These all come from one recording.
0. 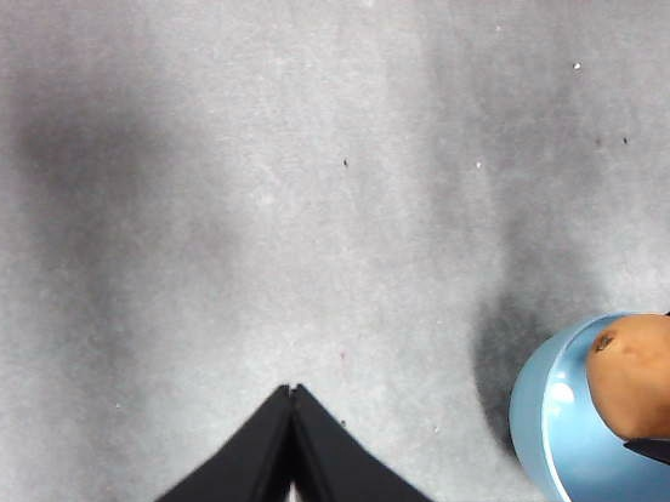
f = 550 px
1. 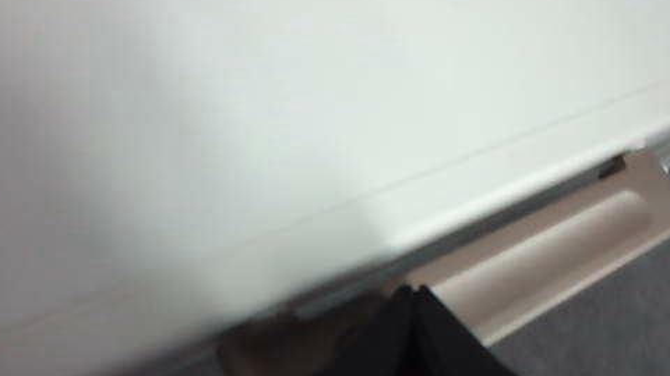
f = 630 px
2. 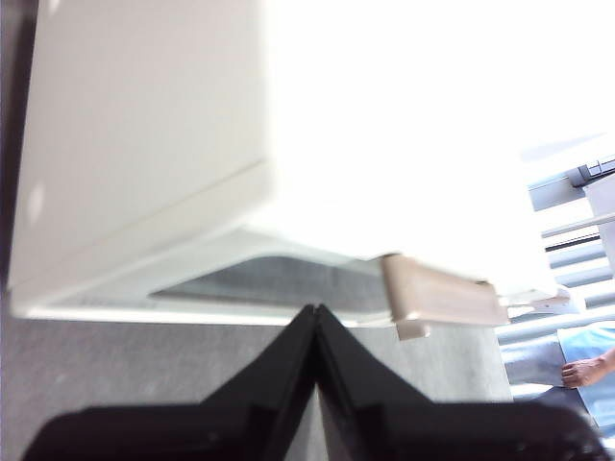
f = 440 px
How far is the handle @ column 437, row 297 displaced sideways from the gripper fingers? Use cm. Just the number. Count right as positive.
5.3
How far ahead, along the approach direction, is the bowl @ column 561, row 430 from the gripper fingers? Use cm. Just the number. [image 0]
18.2
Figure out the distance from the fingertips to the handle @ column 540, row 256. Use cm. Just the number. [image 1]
4.9
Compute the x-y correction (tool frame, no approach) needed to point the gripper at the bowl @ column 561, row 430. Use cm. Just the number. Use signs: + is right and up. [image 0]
[16.4, -12.6]
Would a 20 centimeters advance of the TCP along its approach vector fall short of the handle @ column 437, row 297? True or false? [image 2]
False.
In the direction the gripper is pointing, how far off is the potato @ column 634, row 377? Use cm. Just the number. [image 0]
12.5
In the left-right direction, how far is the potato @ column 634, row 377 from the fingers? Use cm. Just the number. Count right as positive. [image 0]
16.0
